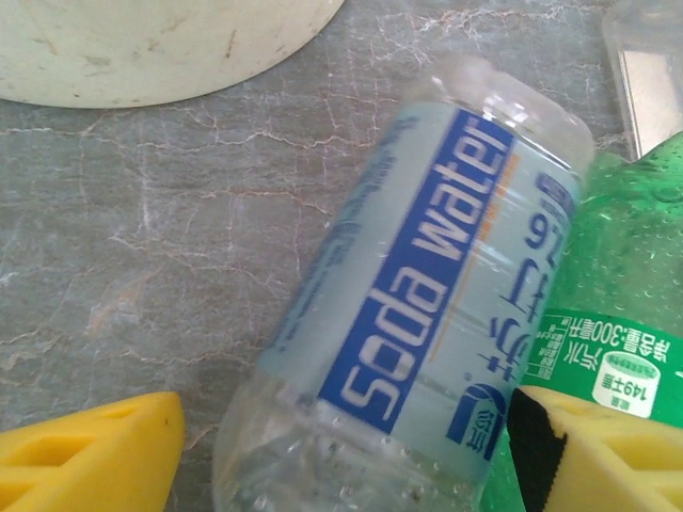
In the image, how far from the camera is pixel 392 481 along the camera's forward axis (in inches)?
3.04

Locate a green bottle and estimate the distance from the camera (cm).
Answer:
(629,256), 10.8 cm

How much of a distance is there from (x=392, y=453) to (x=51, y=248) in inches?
4.59

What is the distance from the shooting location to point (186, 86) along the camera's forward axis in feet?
0.461

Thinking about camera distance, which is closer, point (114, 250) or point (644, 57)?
point (114, 250)

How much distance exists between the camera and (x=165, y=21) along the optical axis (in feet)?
0.365

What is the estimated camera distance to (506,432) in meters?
0.093

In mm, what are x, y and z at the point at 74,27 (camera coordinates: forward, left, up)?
(106, 67, 58)

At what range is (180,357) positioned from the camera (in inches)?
4.99

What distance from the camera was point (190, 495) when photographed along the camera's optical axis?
11.8 centimetres

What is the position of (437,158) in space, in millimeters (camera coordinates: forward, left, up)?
(99, -24, 23)

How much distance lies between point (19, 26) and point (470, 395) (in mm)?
137

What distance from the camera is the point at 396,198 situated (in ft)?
0.316

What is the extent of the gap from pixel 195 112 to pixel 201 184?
2.8cm

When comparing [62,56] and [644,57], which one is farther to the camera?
[644,57]

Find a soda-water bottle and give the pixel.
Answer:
(427, 267)

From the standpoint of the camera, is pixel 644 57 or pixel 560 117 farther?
pixel 644 57

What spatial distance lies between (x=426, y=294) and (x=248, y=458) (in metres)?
0.047

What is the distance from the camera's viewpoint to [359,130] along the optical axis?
6.29 inches
